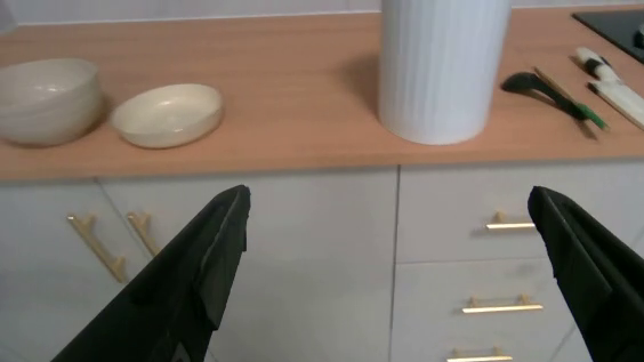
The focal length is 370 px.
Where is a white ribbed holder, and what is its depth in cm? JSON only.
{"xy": [444, 63], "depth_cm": 34.1}
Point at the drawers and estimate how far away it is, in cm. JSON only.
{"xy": [502, 308], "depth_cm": 62.4}
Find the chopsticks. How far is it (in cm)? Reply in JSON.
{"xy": [589, 114], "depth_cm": 42.2}
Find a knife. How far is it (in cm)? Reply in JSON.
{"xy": [621, 97], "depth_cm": 45.8}
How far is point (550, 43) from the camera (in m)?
0.608
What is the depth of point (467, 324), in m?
0.683
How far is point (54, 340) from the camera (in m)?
0.673
